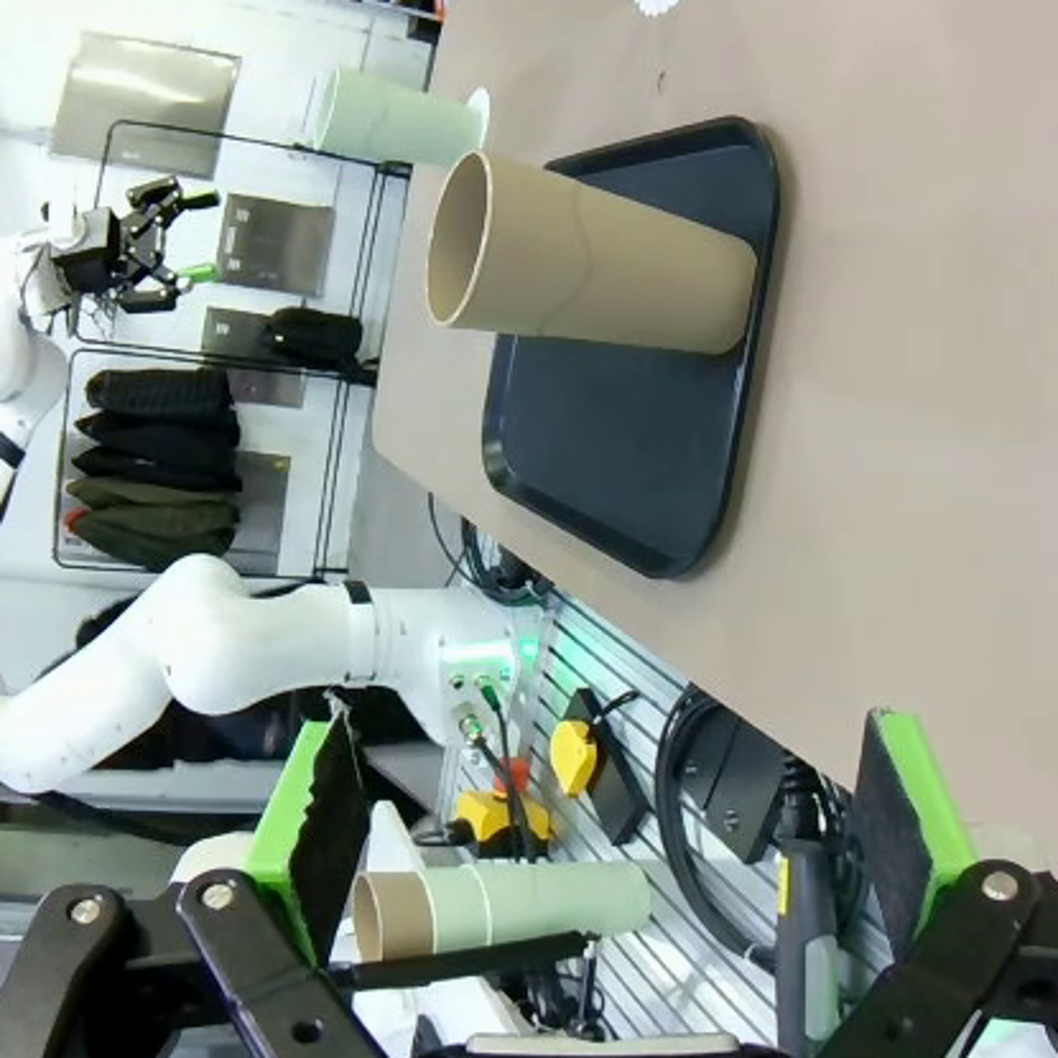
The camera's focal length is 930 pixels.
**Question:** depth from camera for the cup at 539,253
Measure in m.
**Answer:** approx. 0.40 m

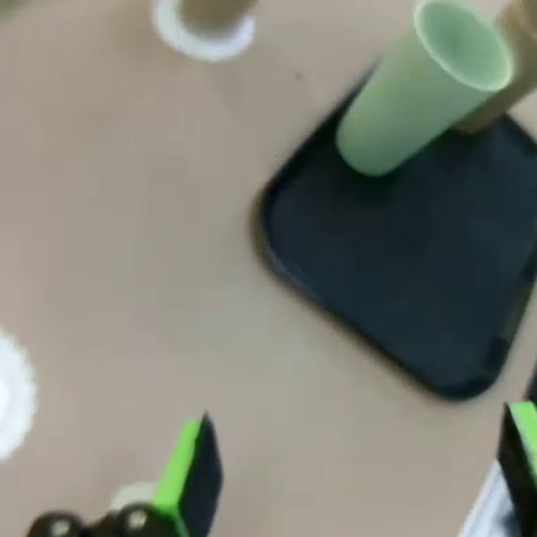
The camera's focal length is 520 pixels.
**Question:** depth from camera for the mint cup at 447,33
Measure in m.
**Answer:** approx. 0.38 m

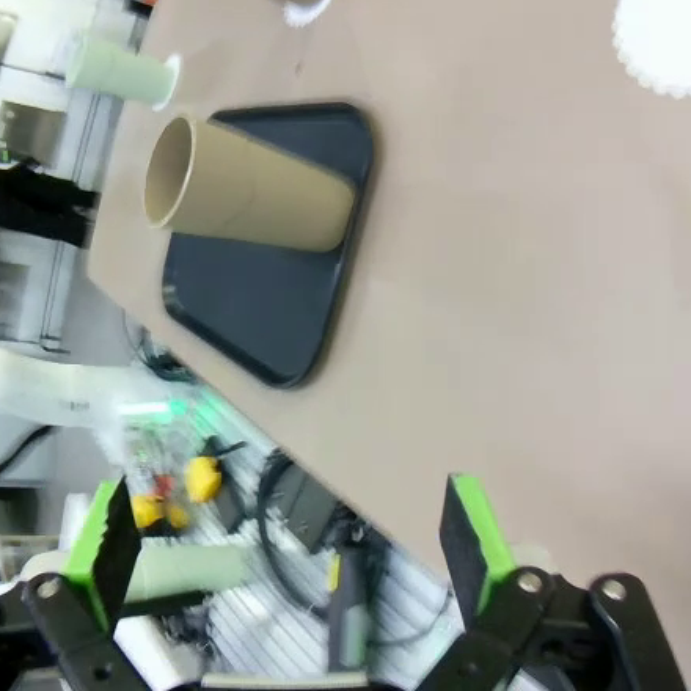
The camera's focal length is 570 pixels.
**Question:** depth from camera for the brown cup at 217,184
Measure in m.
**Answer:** approx. 0.38 m

